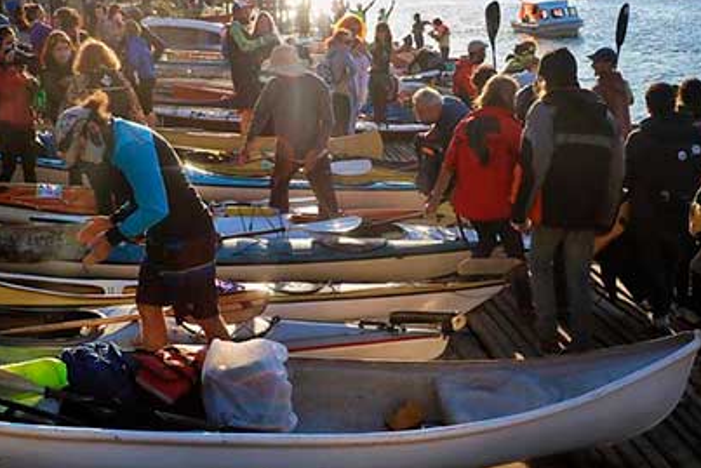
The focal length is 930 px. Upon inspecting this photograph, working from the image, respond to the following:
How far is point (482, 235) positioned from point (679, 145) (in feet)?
4.52

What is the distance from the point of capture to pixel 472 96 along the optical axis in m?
11.6

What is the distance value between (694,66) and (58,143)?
32939 millimetres

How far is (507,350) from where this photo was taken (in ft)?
20.5

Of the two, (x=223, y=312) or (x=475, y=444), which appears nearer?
(x=475, y=444)

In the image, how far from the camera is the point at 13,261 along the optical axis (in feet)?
22.2

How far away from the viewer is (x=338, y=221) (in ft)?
25.4

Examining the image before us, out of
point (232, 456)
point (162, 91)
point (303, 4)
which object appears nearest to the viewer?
point (232, 456)

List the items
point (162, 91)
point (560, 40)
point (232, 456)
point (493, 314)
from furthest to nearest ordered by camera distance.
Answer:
point (560, 40) → point (162, 91) → point (493, 314) → point (232, 456)

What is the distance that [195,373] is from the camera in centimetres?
440

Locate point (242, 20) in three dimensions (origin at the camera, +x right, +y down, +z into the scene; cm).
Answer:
(-151, -299, 1303)

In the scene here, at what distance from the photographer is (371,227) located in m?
7.78

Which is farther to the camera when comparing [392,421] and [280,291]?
[280,291]

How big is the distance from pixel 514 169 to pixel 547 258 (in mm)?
761

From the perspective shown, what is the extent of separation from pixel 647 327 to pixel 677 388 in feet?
6.91

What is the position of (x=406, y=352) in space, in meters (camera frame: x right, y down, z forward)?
(0.33, 0.70, 5.46)

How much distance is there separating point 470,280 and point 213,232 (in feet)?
6.89

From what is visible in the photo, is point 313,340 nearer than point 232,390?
No

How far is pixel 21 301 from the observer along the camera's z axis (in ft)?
19.6

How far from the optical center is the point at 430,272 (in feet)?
23.0

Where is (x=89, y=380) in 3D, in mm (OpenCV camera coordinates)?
(-1234, 691, 4330)

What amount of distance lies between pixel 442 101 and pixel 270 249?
1739mm

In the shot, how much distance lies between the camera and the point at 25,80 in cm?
836
